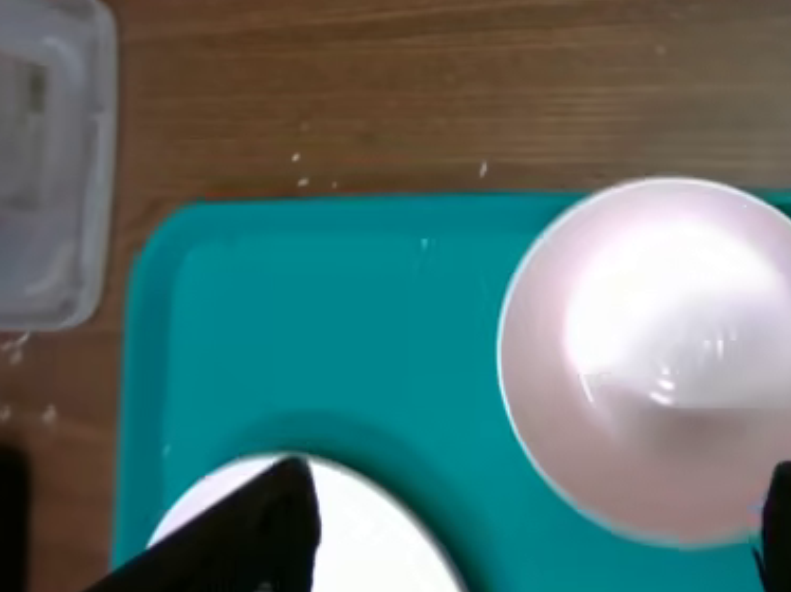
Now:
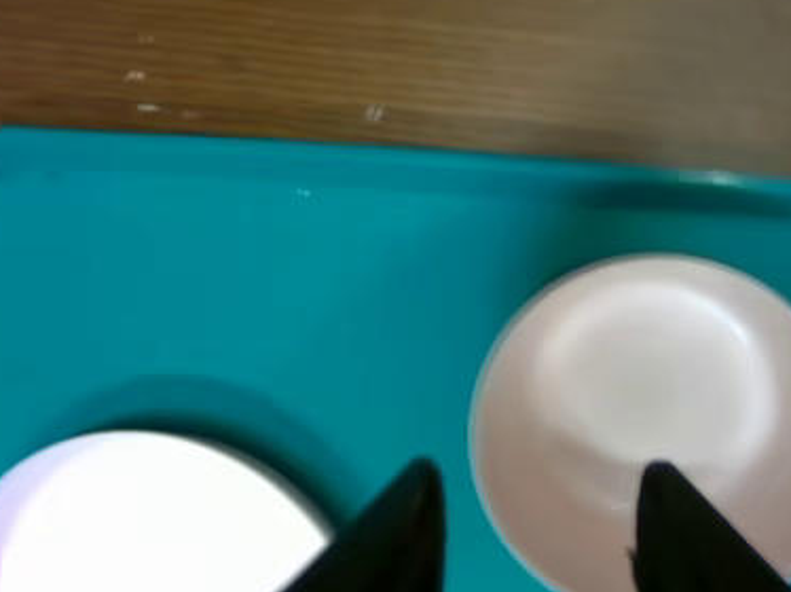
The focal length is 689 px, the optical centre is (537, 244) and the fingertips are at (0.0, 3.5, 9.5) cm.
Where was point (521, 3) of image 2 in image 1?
[605, 61]
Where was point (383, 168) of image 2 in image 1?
[491, 212]
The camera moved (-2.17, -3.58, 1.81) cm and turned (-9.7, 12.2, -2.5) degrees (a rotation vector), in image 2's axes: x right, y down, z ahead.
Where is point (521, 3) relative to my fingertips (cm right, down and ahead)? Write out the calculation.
Same point in image 1: (605, 61)
Lens distortion: small
Corrected for the turn = (605, 61) rotated by (9.7, -12.2, 2.5) degrees = (468, -71)
Disparity in y = -71 - 3 = -74 px
Pixels from centre = -71 - 244 = -315 px
Depth = (focal length * move down - pixels from centre * move ahead) / disparity = (689 * (-3.58) - (-315) * 1.81) / (-74) = (-2466.62 - (-570.15)) / (-74) = -1896.47 / (-74) = 25.6 cm
Right of the camera = (x - centre x) * depth / focal length = (521 - 537) * 25.6 / 689 = -0.6 cm
Down from the camera = (y - centre y) * depth / focal length = (3 - 244) * 25.6 / 689 = -9.0 cm
Offset = (right, down, depth) - fingertips = (-0.6, -9.0, 25.6) - (0.0, 3.5, 9.5) = (-0.6, -12.5, 16.1) cm
Would closing now pinch that exact spot? no
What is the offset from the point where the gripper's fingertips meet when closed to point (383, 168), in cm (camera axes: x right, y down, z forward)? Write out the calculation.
Same point in image 1: (491, 212)
Lens distortion: small
Corrected for the turn = (491, 212) rotated by (9.7, -12.2, 2.5) degrees = (340, 84)
Disparity in y = 84 - 168 = -84 px
Pixels from centre = 84 - 244 = -160 px
Depth = (focal length * move down - pixels from centre * move ahead) / disparity = (689 * (-3.58) - (-160) * 1.81) / (-84) = (-2466.62 - (-289.6)) / (-84) = -2177.02 / (-84) = 25.9 cm
Right of the camera = (x - centre x) * depth / focal length = (383 - 537) * 25.9 / 689 = -5.8 cm
Down from the camera = (y - centre y) * depth / focal length = (168 - 244) * 25.9 / 689 = -2.9 cm
Offset = (right, down, depth) - fingertips = (-5.8, -2.9, 25.9) - (0.0, 3.5, 9.5) = (-5.8, -6.4, 16.4) cm
Would closing now pinch that exact spot? no
